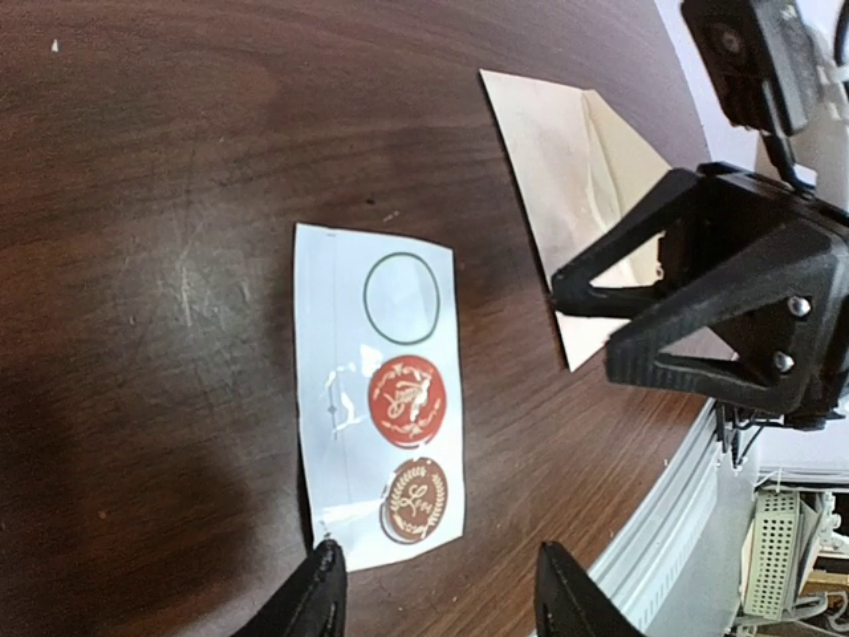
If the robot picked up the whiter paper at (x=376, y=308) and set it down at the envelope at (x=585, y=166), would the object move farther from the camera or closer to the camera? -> farther
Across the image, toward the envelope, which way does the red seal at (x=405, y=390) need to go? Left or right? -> right
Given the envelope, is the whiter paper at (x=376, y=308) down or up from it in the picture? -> down
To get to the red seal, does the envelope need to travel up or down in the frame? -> down
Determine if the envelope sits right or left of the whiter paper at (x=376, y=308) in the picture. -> right
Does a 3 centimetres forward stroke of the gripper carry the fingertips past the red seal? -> no
